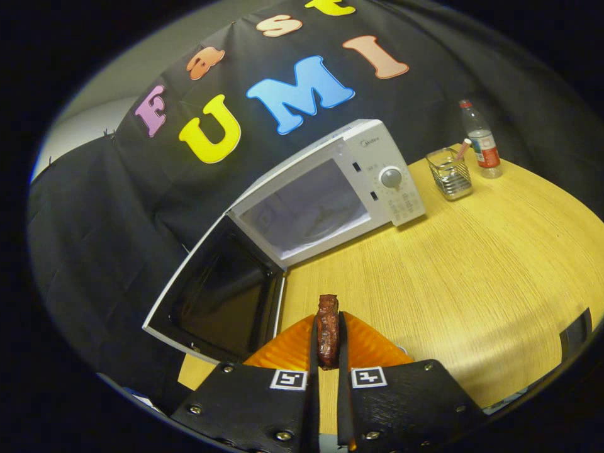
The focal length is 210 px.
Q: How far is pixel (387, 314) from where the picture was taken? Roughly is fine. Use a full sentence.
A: The camera is separated from pixel (387, 314) by 28 cm.
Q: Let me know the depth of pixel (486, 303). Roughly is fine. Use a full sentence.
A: From the viewpoint of this photo, pixel (486, 303) is 17 cm away.
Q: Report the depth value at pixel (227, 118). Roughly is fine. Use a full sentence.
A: Seen from the camera, pixel (227, 118) lies at a depth of 71 cm.
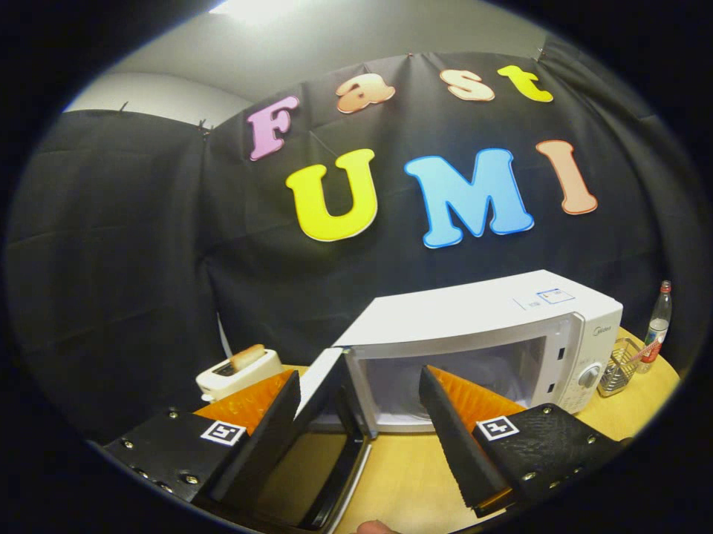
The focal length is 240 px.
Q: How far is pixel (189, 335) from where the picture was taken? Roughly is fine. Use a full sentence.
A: The camera is separated from pixel (189, 335) by 70 cm.
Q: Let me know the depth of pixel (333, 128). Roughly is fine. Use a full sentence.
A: From the viewpoint of this photo, pixel (333, 128) is 72 cm away.
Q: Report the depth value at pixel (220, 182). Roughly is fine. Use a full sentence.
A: Seen from the camera, pixel (220, 182) lies at a depth of 83 cm.
